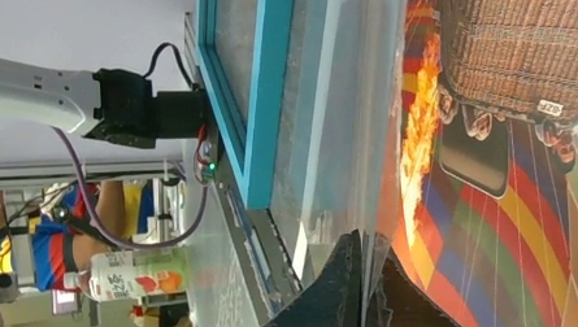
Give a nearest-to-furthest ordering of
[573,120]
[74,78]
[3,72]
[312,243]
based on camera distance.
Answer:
[573,120]
[312,243]
[3,72]
[74,78]

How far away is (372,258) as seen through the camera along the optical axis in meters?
0.118

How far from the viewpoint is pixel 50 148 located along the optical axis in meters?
1.064

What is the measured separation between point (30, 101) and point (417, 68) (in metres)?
0.527

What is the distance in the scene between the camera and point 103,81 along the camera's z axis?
27.60 inches

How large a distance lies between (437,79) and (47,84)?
1.795ft

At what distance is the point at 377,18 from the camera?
0.255 m

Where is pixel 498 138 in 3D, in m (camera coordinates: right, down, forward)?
(0.067, -0.008, 0.173)

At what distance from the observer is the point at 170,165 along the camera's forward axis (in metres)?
1.102

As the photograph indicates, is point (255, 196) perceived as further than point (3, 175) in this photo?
No

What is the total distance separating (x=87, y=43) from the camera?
100.8 cm

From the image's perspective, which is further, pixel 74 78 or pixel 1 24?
pixel 1 24

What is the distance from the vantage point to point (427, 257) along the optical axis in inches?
8.61

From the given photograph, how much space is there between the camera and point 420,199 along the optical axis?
0.733ft

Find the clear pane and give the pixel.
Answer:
[342, 64]

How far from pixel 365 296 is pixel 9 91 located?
2.020 feet

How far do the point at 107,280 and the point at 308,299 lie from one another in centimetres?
108.9

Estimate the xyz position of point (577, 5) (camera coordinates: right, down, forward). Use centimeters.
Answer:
(7.6, -4.2, 13.9)
